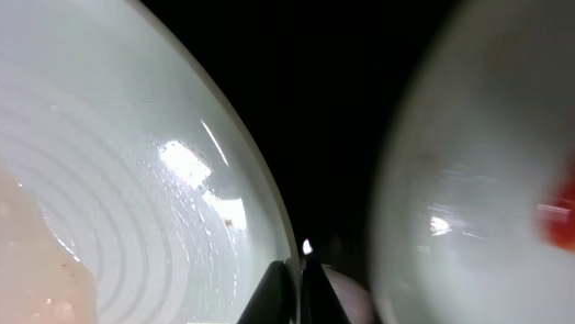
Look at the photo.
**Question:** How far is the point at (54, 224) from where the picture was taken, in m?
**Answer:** The camera is 0.10 m from the point at (54, 224).

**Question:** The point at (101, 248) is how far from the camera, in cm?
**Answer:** It's 10 cm away.

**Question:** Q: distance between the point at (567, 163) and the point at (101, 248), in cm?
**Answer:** Somewhere around 12 cm.

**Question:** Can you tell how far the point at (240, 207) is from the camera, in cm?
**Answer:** That's 10 cm.

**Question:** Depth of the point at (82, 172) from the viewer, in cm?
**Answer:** About 9 cm from the camera.

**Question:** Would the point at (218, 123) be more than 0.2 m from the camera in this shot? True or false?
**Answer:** false

